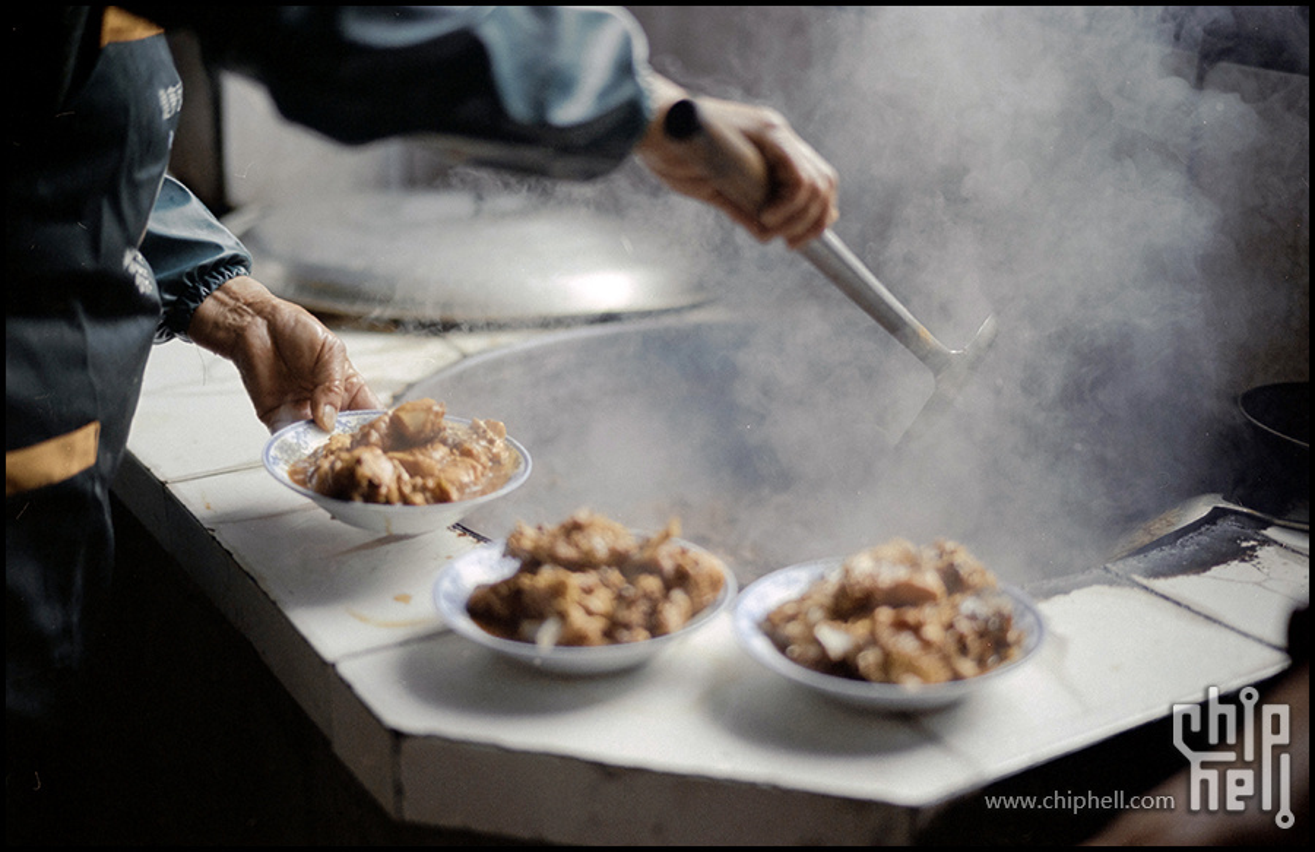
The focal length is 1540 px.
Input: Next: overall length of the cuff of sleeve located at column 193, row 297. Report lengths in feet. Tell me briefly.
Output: Probably 0.3 feet.
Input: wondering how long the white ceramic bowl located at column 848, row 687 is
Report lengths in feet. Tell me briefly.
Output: 0.6 feet, roughly.
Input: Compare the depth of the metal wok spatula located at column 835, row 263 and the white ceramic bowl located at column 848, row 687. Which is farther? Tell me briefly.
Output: Probably the metal wok spatula.
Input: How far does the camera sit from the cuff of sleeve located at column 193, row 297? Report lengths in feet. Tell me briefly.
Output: About 4.4 feet from the camera.
